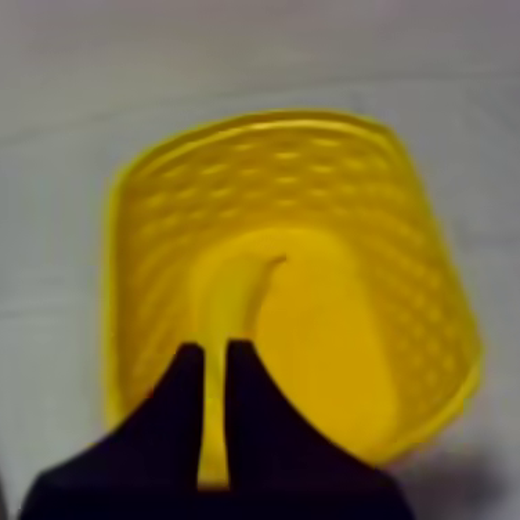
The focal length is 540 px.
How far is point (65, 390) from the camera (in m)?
0.35
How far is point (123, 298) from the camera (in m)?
0.27
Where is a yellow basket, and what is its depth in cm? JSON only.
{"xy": [275, 242], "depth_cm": 38.7}
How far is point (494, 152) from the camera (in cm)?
41.7
